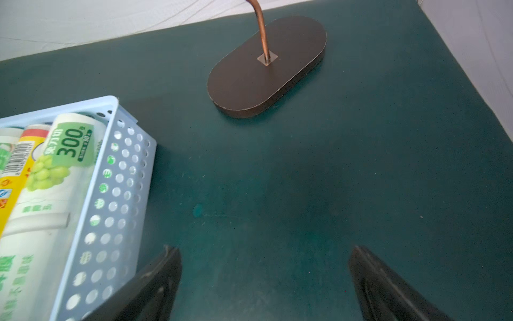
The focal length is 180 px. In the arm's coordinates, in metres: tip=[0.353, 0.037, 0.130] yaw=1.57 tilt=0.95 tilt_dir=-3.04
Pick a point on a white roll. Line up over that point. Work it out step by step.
White roll: pixel (50, 194)
Where the gripper would land: (280, 259)
Error right in the picture ≈ -0.215 m
Error up in the picture ≈ 0.050 m
Picture right, in the arm's axes = (cos(yaw), sin(yaw)) = (cos(1.57), sin(1.57)) = (0.001, 1.000)
Picture up, in the arm's axes = (-sin(yaw), cos(yaw)) = (-1.000, 0.001)
Move = error right * picture right + error up * picture up = -0.215 * (0.001, 1.000) + 0.050 * (-1.000, 0.001) = (-0.050, -0.215) m
Goal = tip + move = (0.353, 0.037) + (-0.050, -0.215) = (0.303, -0.178) m
Length of the move = sqrt((-0.050)^2 + (-0.215)^2) = 0.221 m
Lined up to begin with (within 0.02 m)? 0.221 >= 0.02, so no
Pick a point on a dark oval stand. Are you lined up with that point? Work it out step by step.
Dark oval stand: pixel (266, 66)
Where the gripper would land: (280, 259)
Error right in the picture ≈ -0.011 m
Error up in the picture ≈ 0.262 m
Picture right, in the arm's axes = (cos(yaw), sin(yaw)) = (cos(1.57), sin(1.57)) = (0.001, 1.000)
Picture up, in the arm's axes = (-sin(yaw), cos(yaw)) = (-1.000, 0.001)
Move = error right * picture right + error up * picture up = -0.011 * (0.001, 1.000) + 0.262 * (-1.000, 0.001) = (-0.262, -0.011) m
Goal = tip + move = (0.353, 0.037) + (-0.262, -0.011) = (0.091, 0.026) m
Length of the move = sqrt((-0.262)^2 + (-0.011)^2) = 0.262 m
Lined up (within 0.02 m)? 0.262 >= 0.02, so no
